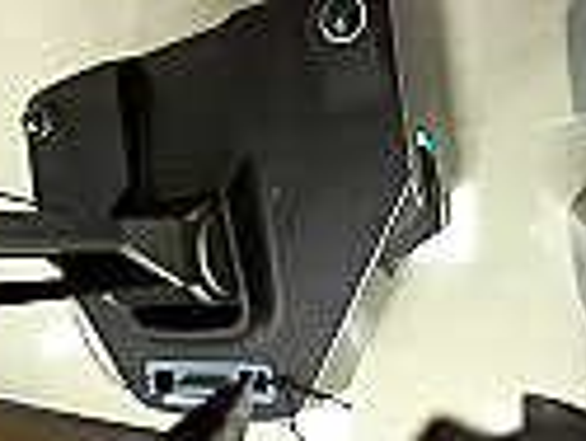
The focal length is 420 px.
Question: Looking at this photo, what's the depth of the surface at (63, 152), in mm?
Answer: 715

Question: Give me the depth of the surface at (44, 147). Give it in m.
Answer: 0.736

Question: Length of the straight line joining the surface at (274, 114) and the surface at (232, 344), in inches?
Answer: 12.0

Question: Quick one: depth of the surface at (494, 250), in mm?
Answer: 720

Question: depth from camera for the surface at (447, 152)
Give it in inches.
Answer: 28.3

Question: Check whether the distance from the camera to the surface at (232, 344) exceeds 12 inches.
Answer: Yes

